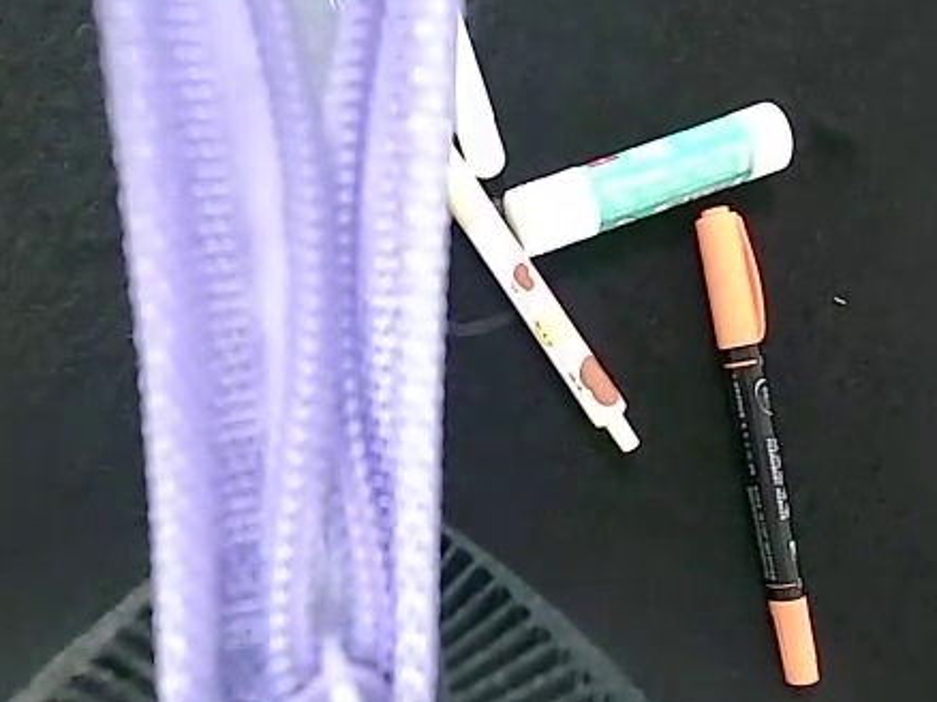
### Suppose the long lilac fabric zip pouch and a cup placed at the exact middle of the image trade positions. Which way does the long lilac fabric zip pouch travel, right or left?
right

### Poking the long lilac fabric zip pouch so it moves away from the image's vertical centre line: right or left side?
right

